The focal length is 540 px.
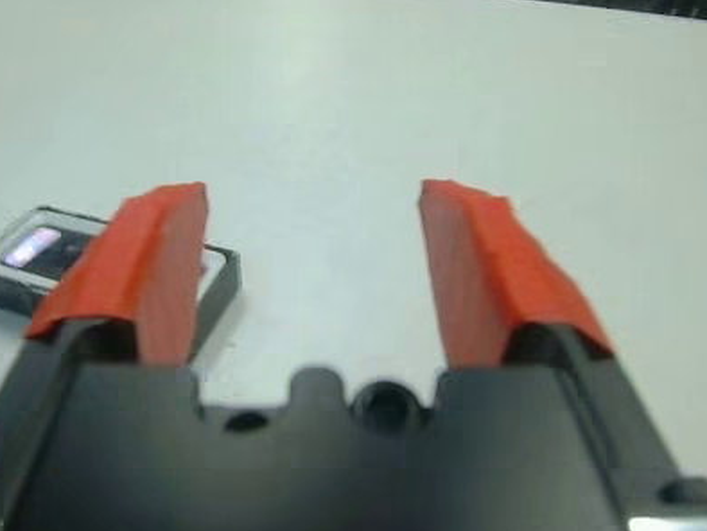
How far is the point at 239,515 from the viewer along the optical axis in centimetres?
4.8

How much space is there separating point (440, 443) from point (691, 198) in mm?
329

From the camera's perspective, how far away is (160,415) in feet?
0.182

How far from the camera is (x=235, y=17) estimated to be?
0.506 meters

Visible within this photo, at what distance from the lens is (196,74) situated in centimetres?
40.9

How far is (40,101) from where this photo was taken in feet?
1.194

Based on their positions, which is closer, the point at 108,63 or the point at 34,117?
the point at 34,117

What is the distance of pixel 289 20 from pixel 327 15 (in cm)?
4.0

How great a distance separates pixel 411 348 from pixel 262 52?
0.326 m

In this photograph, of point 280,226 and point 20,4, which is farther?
point 20,4

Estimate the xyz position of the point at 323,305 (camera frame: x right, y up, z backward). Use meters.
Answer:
(-0.013, -0.018, -0.240)

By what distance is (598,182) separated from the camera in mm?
328

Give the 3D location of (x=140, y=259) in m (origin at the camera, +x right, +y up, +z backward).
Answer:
(-0.033, 0.001, -0.081)

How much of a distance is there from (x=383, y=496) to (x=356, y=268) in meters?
0.210

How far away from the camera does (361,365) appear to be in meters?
0.217

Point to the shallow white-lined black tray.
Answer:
(60,257)

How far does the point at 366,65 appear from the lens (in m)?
0.436

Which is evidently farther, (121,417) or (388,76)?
(388,76)
